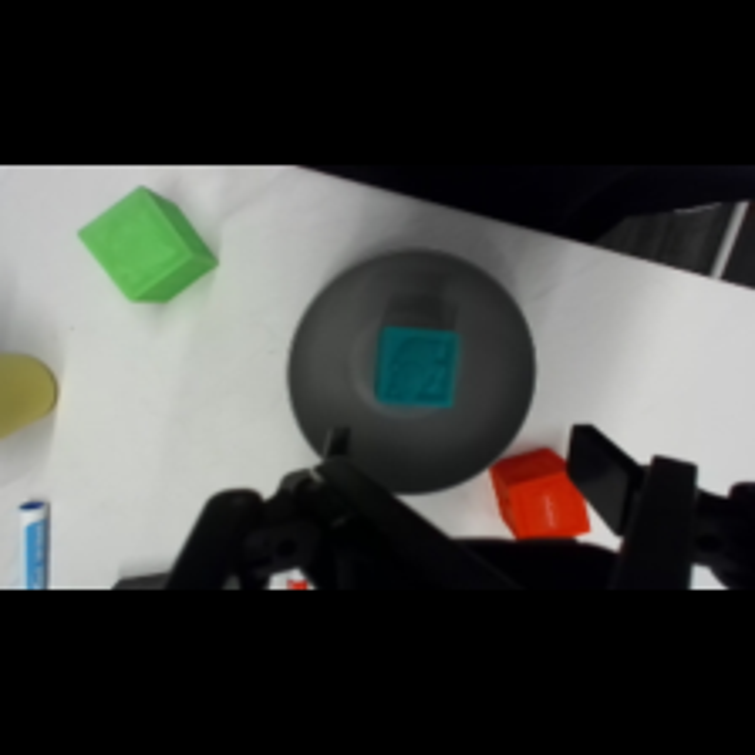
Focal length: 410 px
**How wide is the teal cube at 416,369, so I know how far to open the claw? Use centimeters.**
around 5.7 centimeters

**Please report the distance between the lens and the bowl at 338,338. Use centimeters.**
around 33.2 centimeters

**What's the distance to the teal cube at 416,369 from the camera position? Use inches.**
around 11.4 inches

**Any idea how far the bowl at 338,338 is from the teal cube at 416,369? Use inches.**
around 3.0 inches

